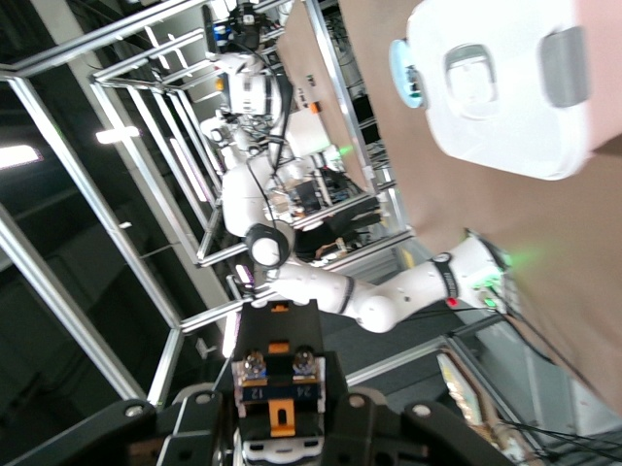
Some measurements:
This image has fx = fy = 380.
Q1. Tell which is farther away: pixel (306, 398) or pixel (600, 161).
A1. pixel (600, 161)

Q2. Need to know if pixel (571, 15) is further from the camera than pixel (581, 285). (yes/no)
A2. No

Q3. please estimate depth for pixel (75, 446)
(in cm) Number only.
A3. 9.6

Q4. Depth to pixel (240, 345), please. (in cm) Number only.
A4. 12.8

